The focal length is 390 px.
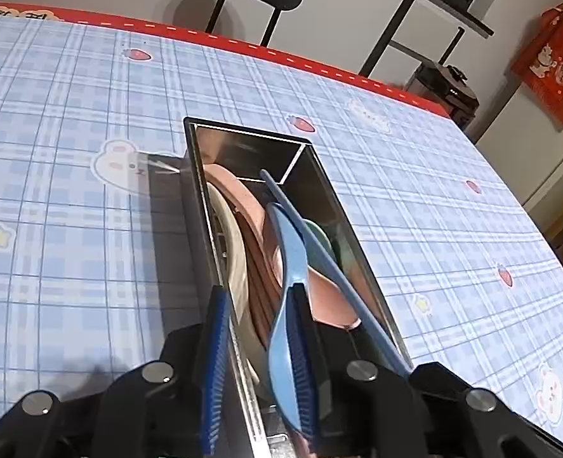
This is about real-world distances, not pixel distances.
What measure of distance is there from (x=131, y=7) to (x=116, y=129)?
3.191 feet

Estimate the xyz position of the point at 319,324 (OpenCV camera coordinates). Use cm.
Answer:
(1.0, 2.5, 10.1)

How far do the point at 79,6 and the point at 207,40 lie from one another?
802mm

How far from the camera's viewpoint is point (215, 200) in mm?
230

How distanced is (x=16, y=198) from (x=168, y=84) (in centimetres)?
19.1

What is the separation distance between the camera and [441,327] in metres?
0.276

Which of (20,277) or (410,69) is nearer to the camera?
(20,277)

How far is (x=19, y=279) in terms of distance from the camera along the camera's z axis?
16.2 centimetres

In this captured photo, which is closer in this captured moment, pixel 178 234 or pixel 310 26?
pixel 178 234

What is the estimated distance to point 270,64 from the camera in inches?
17.97

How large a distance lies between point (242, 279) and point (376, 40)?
1.414 metres

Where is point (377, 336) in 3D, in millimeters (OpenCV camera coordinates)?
(48, 53, 185)

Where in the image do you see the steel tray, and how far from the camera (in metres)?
(358,253), 0.226 metres

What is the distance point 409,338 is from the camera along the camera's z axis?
0.254 meters

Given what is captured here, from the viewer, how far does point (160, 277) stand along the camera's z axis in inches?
8.02

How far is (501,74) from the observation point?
5.469ft

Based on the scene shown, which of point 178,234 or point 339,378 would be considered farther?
point 178,234

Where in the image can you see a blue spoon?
(289, 297)

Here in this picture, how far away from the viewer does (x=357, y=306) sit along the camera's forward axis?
0.193 metres
